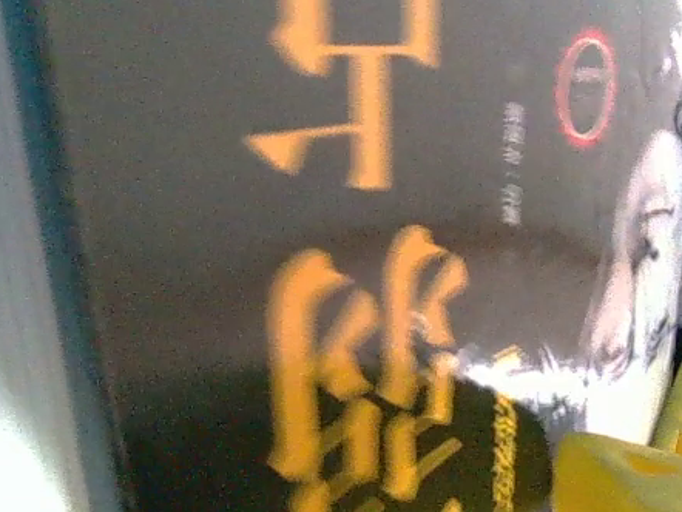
measured depth of point (624,22) ... 9.3 centimetres
distance camera to point (571,304) ... 9.3 centimetres
camera-to-point (275,154) distance ... 5.1 centimetres
camera proximity point (604,306) vs point (323,481) ... point (323,481)
Euclidean point (161,488)–point (614,235) ... 8.3 centimetres
range point (571,304) to point (624,22) ... 4.4 centimetres
range to point (161,488) ... 5.0 centimetres
point (614,235) z-depth ... 10.2 centimetres
